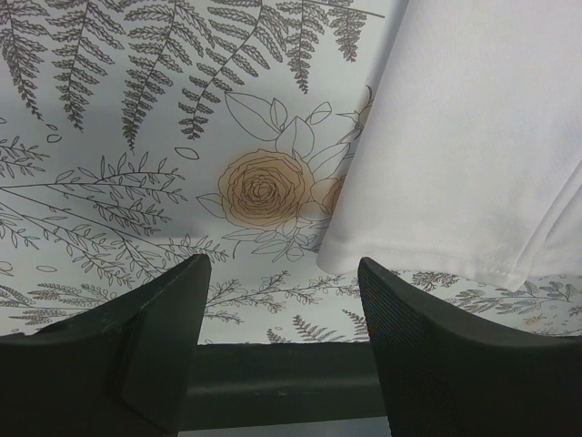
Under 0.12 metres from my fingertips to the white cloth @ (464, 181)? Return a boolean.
True
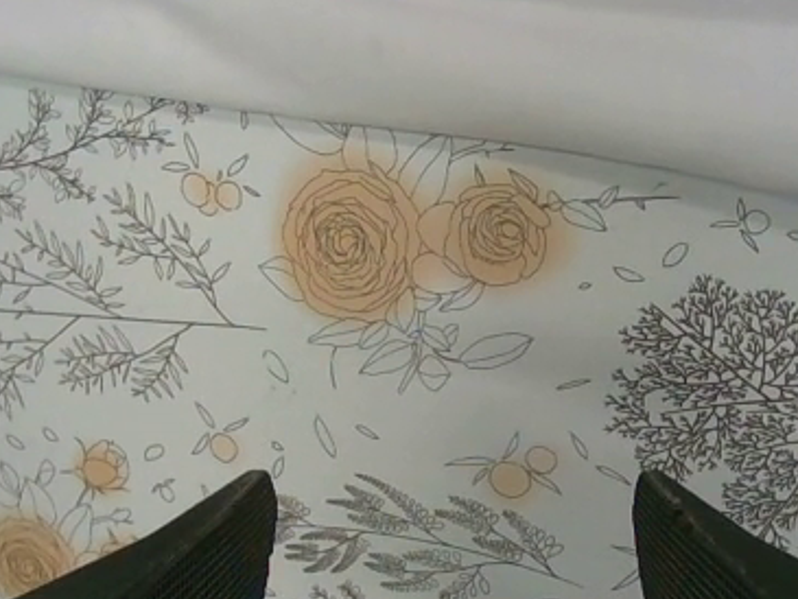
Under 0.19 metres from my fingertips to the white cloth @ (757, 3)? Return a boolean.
True
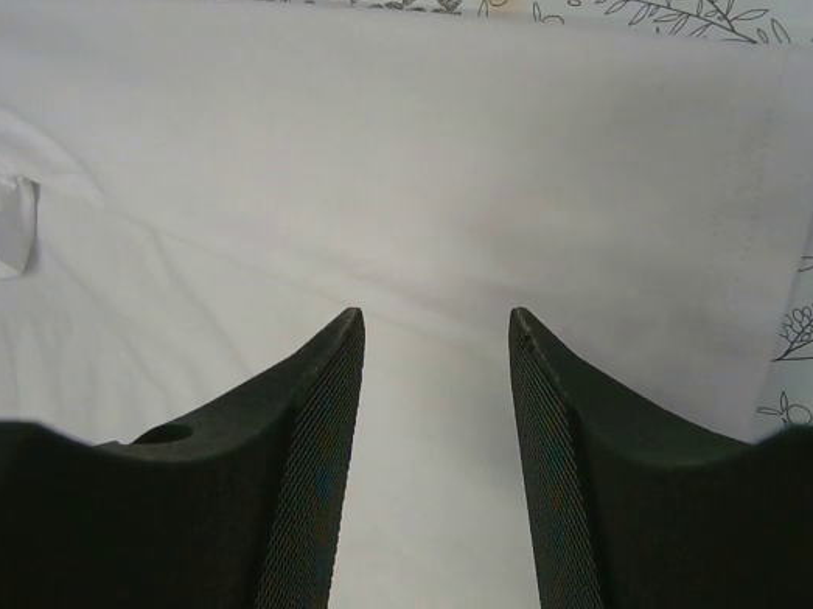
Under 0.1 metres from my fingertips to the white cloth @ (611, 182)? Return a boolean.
True
